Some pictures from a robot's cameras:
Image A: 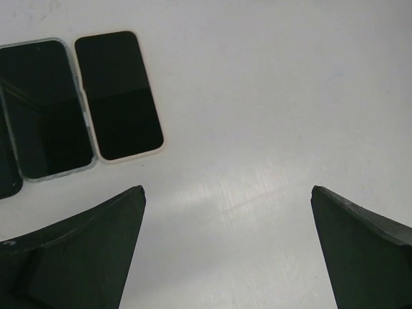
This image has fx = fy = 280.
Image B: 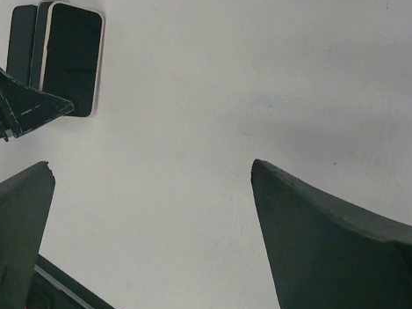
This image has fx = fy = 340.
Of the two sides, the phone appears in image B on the left.
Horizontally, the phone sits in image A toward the left.
